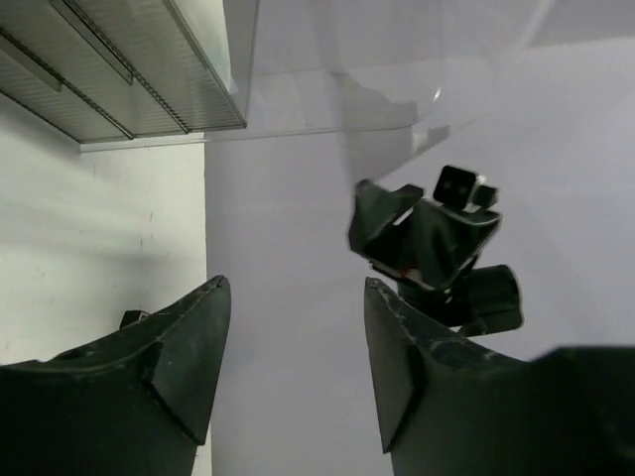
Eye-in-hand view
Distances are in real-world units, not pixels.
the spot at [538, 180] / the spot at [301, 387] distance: 52.2 cm
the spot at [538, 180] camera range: 63.6 cm
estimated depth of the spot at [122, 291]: 40.4 cm
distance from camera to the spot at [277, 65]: 68.3 cm
